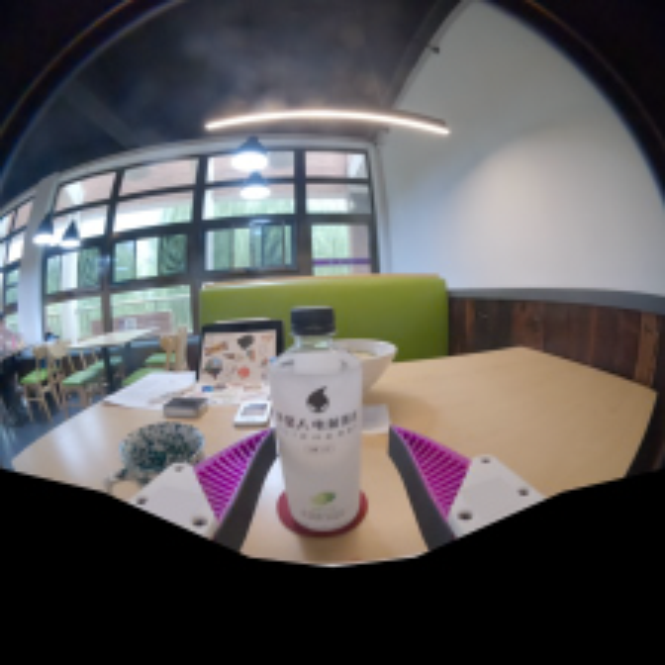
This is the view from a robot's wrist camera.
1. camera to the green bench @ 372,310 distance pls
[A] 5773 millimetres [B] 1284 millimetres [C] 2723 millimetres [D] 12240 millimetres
B
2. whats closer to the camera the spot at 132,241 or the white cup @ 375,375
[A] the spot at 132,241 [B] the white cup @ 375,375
B
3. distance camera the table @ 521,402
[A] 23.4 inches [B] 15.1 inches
B
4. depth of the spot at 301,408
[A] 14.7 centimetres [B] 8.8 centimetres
A
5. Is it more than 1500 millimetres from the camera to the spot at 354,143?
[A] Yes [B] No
A
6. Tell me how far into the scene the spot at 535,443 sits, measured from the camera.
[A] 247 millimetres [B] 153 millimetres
A
